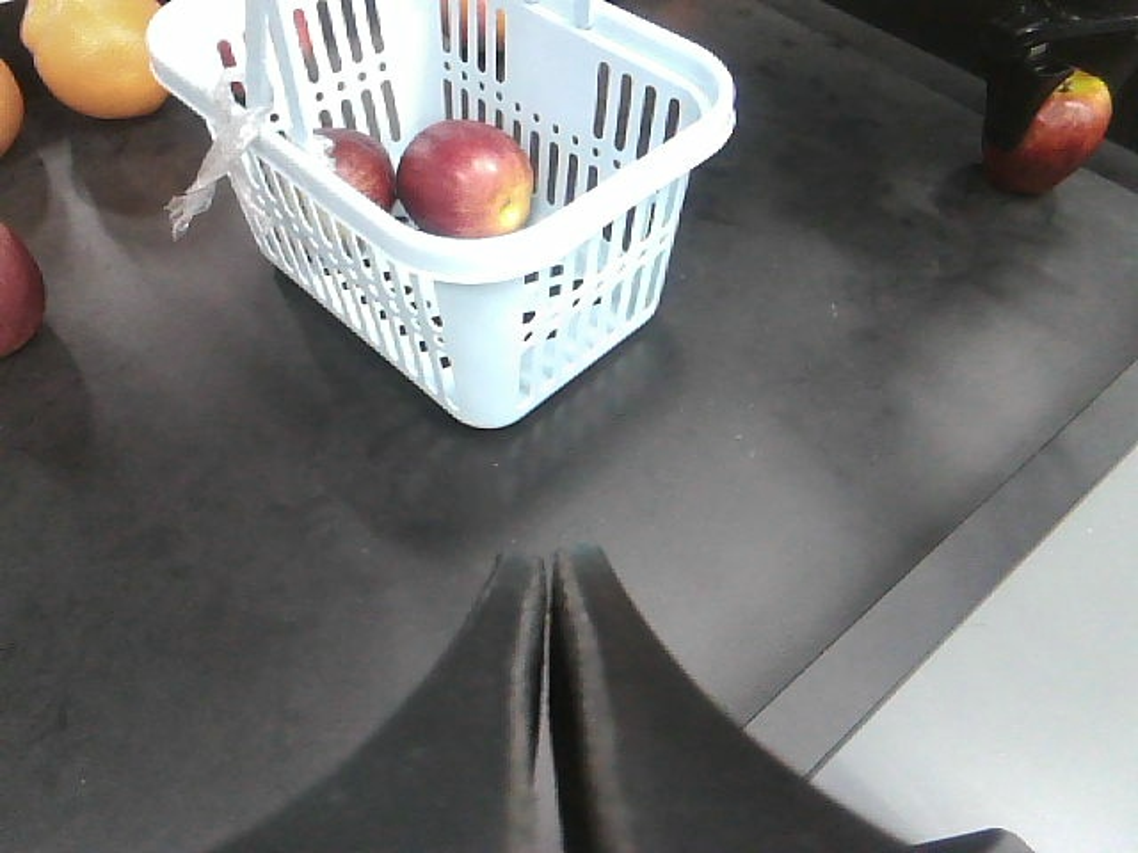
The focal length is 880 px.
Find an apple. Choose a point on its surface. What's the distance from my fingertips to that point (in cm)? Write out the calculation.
Where the fingertips would meet: at (545, 616), depth ≈ 12.0 cm
Apple: at (464, 178), depth ≈ 50.5 cm
Ahead = object depth − fingertip depth = 50.5 − 12.0 = 38.5 cm
Right of the fingertips ≈ -4.6 cm
Down from the fingertips ≈ -15.6 cm
Straight-line distance = √(ahead² + right² + down²) = √(38.5² + (-4.6)² + (-15.6)²) = 41.8 cm
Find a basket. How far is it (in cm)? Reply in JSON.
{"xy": [614, 105], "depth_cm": 47.4}
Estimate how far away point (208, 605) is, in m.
0.40
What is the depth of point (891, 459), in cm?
45.9
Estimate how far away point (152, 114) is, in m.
0.65
